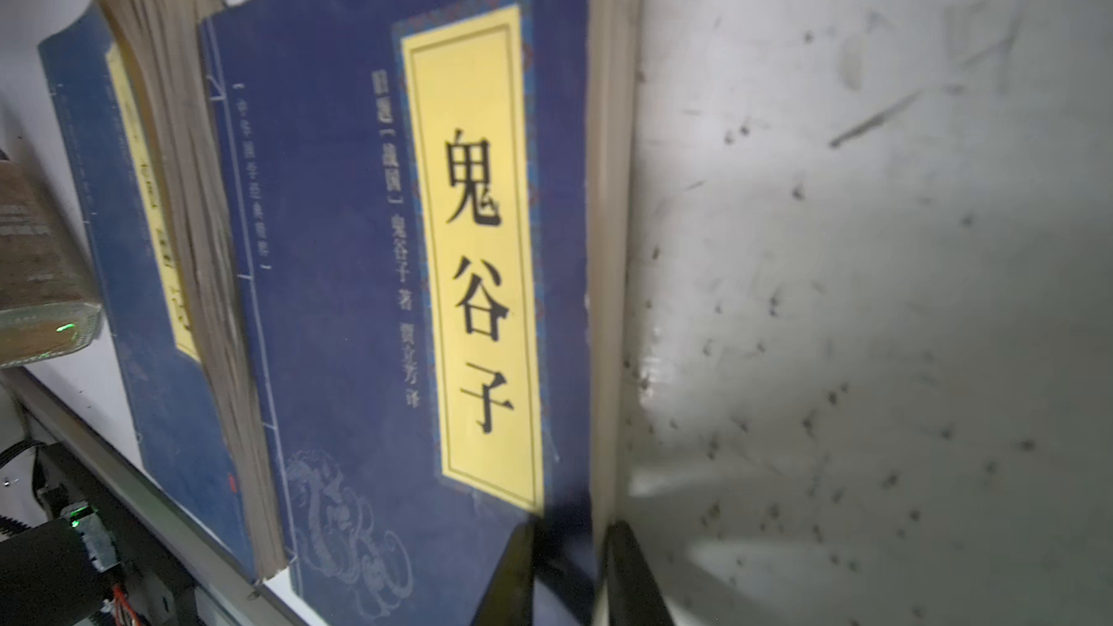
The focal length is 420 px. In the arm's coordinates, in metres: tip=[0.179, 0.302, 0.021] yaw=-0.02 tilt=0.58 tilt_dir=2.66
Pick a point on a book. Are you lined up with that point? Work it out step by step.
Book: at (419, 93)
Where the gripper would land: (566, 544)
Offset right in the image: about -0.027 m
Offset up in the image: about 0.089 m
Image right, in the arm's axes = (cos(yaw), sin(yaw)) = (cos(-0.02), sin(-0.02)) = (1.000, -0.020)
Image up, in the arm's axes = (-sin(yaw), cos(yaw)) = (0.020, 1.000)
Move = offset right * image right + offset up * image up = -0.027 * (1.000, -0.020) + 0.089 * (0.020, 1.000) = (-0.025, 0.090) m
New position = tip + move = (0.179, 0.302) + (-0.025, 0.090) = (0.154, 0.392) m
Length of the move = sqrt((-0.025)^2 + 0.090^2) = 0.093 m
Lined up (within 0.02 m)? 0.093 >= 0.02, so no
